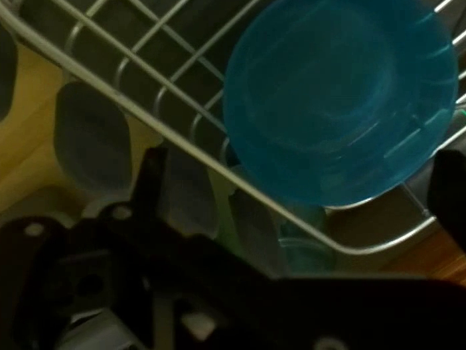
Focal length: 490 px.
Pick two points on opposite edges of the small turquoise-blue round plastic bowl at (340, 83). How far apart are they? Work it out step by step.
Real span ≈ 12.4 cm
Opposite edges: (224, 91), (457, 91)
Apparent span = 457 - 224 = 233 px
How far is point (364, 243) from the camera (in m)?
0.35
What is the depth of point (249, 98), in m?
0.29
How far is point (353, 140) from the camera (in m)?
0.30
